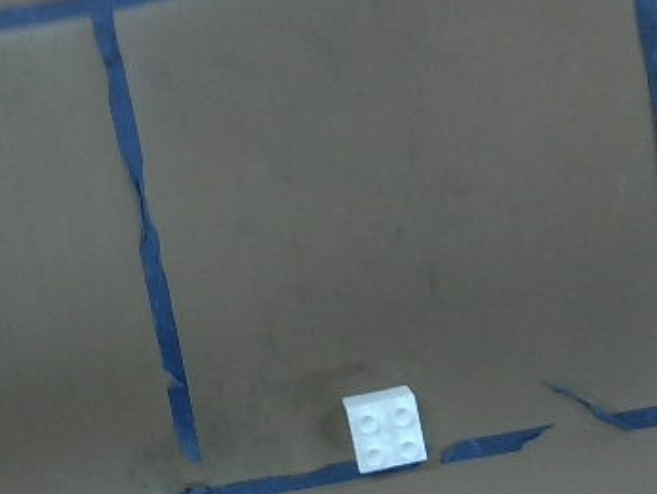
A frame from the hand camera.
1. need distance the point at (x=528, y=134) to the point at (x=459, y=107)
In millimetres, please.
34 millimetres
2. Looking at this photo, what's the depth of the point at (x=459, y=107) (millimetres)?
416 millimetres
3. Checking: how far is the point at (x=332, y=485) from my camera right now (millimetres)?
425 millimetres
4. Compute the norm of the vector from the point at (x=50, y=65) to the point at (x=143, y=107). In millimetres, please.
46 millimetres
